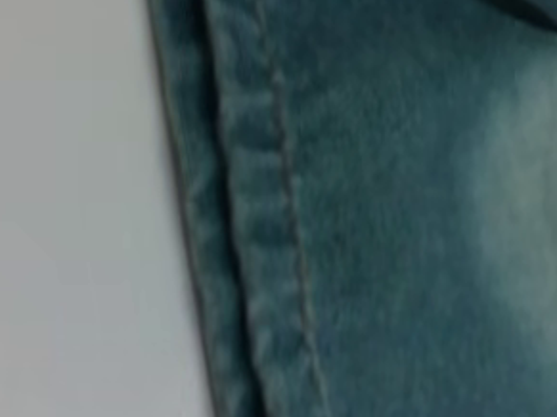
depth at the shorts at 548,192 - 0.301 metres
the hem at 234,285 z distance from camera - 0.210 metres
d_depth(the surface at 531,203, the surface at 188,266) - 0.087 metres
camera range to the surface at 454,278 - 0.261 metres
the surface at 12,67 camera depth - 0.184 metres
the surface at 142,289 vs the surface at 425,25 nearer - the surface at 142,289
